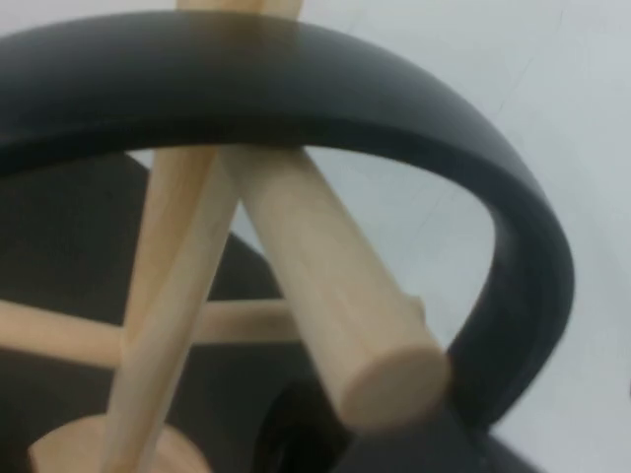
distance pixel (622, 170) and pixel (247, 356)
Report lengths in centimeters. Round it.

30

distance pixel (468, 212) and pixel (32, 218)
Report lengths in centimeters. Round it.

34

distance pixel (227, 288) and pixel (394, 259)
Report lengths in centimeters. Round it.

14

